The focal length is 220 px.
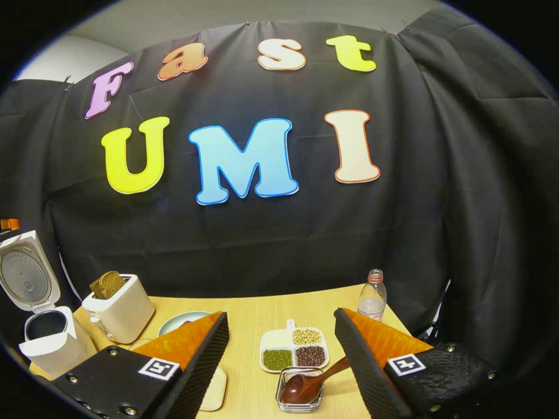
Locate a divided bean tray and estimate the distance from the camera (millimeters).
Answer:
(292, 349), 377 millimeters

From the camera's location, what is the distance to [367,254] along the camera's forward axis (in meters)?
0.732

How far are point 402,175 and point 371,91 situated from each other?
1.324ft

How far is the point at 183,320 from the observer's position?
517mm

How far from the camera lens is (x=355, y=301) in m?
0.585

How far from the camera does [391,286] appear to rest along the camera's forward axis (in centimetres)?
72.3

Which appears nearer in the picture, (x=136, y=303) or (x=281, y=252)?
(x=136, y=303)

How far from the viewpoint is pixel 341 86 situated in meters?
0.672

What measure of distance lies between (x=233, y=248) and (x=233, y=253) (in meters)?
0.019

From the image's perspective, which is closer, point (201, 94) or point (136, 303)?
point (136, 303)

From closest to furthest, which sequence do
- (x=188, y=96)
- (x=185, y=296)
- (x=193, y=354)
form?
(x=193, y=354) < (x=188, y=96) < (x=185, y=296)

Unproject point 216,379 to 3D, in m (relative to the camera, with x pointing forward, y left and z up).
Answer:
(0.282, 0.128, -0.382)

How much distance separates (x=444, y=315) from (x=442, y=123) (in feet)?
3.009

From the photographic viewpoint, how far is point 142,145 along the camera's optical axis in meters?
0.643

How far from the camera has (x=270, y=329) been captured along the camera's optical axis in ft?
1.589

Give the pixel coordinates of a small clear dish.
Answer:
(300, 408)

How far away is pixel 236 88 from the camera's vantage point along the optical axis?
0.650 metres

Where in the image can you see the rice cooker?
(43, 326)

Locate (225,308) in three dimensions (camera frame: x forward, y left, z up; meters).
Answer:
(0.600, 0.173, -0.353)

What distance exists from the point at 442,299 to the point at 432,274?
175 millimetres
